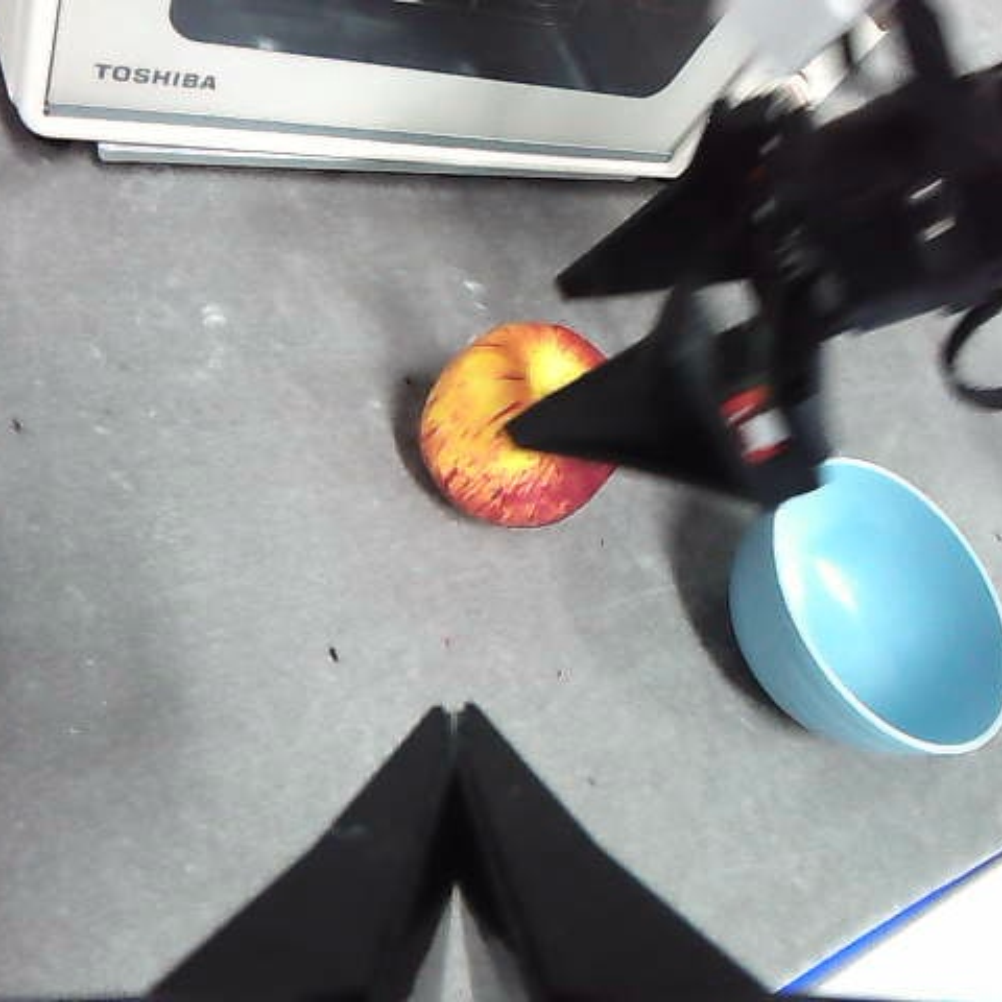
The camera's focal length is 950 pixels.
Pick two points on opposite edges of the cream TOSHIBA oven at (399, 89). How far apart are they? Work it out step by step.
Actual size ≈ 30.7 cm
Endpoints: (5, 89), (723, 89)
Size in pixels = 723 - 5 = 718 px
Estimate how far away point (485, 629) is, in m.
0.352
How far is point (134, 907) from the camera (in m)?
0.261
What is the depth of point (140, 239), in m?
0.363
